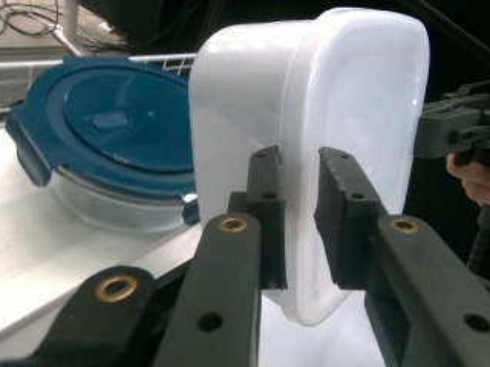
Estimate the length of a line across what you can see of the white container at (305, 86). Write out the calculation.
Physical size ≈ 12.2 cm
Opposite edges: (309, 22), (309, 324)
Size in pixels = 324 − 22 = 302 px
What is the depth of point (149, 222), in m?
0.243
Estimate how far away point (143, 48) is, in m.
1.796
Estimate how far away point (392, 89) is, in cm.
17.4
